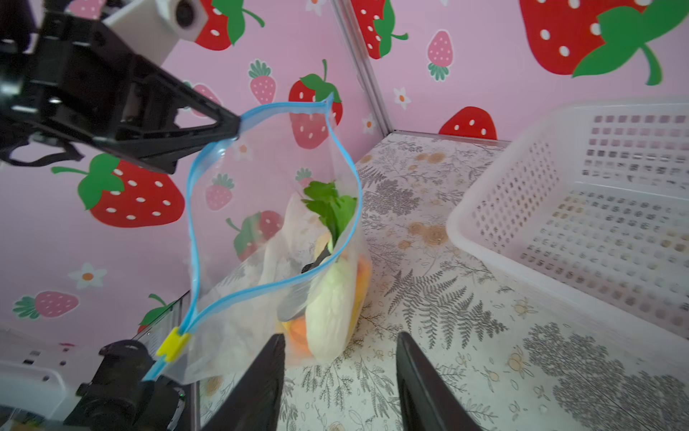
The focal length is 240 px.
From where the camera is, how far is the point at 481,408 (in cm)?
24.2

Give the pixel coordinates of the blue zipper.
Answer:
(192, 223)

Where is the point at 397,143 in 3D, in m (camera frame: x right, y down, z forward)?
(0.163, -0.176, 0.694)

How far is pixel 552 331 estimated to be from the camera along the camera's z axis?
25.7 centimetres

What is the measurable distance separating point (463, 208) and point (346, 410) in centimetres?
27.1

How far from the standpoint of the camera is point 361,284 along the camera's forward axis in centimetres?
30.7

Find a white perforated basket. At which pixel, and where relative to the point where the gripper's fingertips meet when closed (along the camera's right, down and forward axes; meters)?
(485, 209), offset (0.179, -0.051, 0.204)

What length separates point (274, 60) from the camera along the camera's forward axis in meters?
0.61

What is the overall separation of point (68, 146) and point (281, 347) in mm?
230

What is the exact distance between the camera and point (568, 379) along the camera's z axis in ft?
0.75

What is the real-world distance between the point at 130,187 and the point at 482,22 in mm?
774

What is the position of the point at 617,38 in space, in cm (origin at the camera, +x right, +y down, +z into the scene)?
(36.1, -20.9, 31.5)

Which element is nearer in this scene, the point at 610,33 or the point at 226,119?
the point at 226,119

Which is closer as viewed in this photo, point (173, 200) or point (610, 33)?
point (610, 33)

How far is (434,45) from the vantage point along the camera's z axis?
20.51 inches

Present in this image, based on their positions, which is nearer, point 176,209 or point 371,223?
point 371,223

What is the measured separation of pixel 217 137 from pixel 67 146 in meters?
0.12

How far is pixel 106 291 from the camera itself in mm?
577

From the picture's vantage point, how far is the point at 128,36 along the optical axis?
0.588 feet
